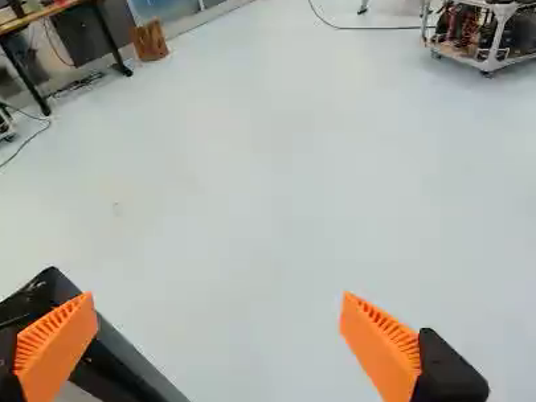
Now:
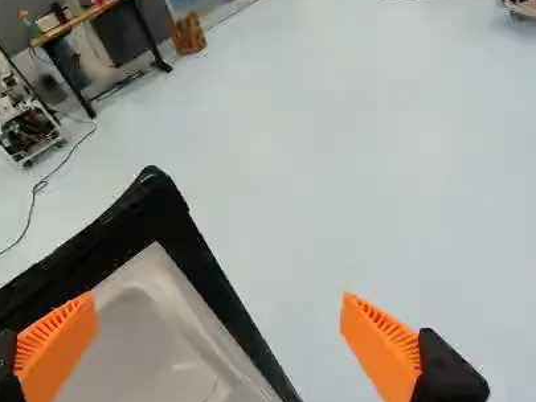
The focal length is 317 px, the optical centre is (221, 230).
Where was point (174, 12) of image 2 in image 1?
[137, 18]
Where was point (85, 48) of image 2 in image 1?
[43, 44]
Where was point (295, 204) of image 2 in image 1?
[233, 209]
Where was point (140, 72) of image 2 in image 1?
[100, 73]
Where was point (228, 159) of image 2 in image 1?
[176, 164]
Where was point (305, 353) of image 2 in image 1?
[225, 343]
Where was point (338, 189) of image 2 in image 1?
[271, 198]
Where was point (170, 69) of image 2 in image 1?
[130, 73]
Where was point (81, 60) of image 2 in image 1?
[37, 56]
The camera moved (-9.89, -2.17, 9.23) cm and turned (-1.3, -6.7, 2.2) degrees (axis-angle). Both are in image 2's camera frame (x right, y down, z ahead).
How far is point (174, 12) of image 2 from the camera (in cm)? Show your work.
In image 1: (137, 18)
Lens distortion: small
Without the rotation = (137, 18) rotated by (1.3, 6.7, -2.2) degrees = (167, 16)
Parallax in x = 167 − 174 = -7 px, too small to triangulate
Depth ≈ 340.2 cm
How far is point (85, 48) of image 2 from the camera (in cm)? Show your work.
In image 1: (43, 44)
Lens distortion: small
Without the rotation = (43, 44) rotated by (1.3, 6.7, -2.2) degrees = (80, 51)
Parallax in x = 80 − 85 = -5 px, too small to triangulate
Depth ≈ 319.4 cm
